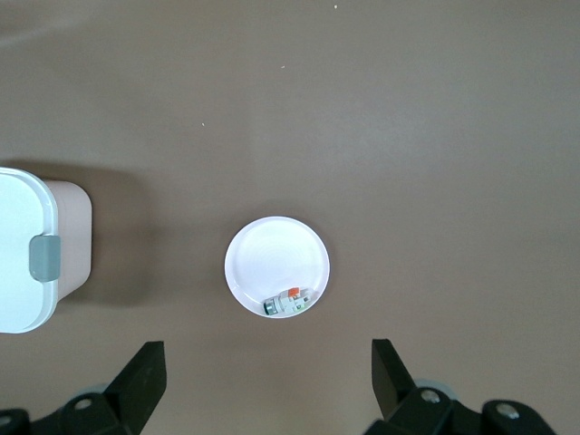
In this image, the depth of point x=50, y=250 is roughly 48 cm.
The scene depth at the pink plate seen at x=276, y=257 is 63 cm.
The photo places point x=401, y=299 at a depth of 63 cm.
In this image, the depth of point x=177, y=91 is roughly 60 cm.
